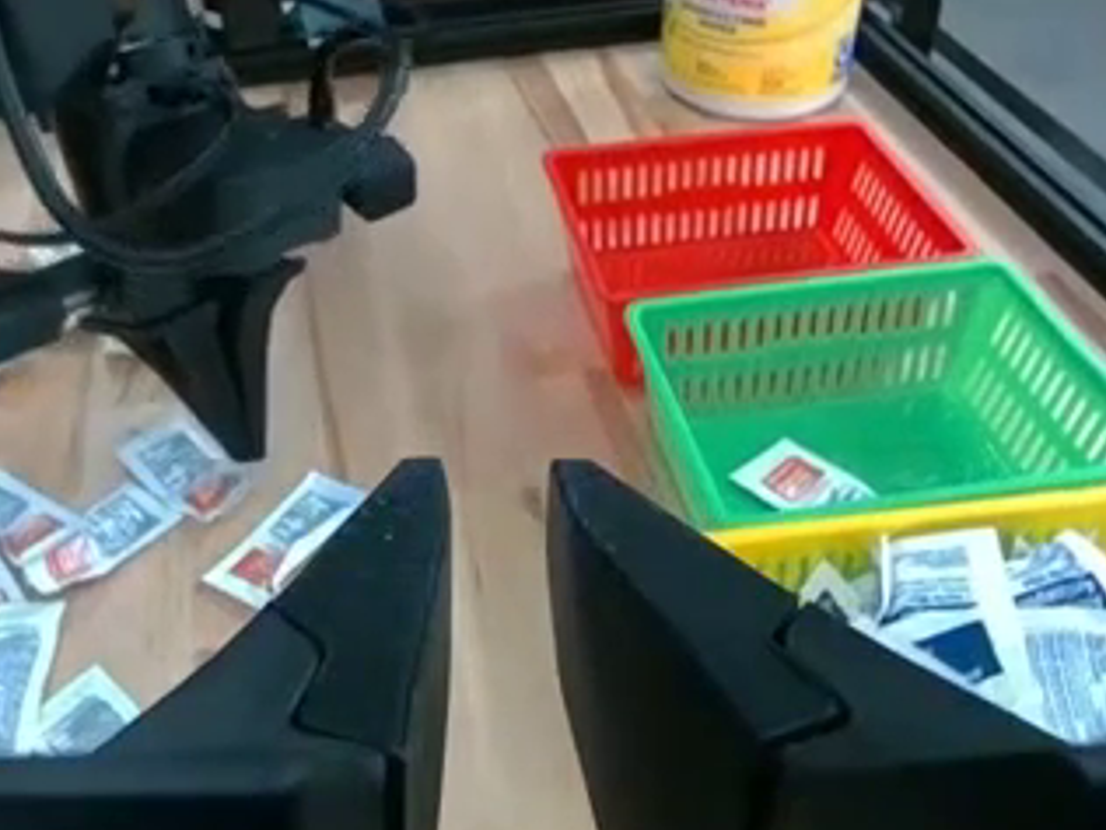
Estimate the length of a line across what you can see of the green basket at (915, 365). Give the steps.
True size ≈ 15.6 cm
Edges: (657, 417), (1101, 364)
Size in pixels = √((1101 − 657)² + (417 − 364)²) = 447 px
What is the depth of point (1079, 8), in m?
2.701
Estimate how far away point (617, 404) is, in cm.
46.9
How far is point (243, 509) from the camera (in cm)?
43.3
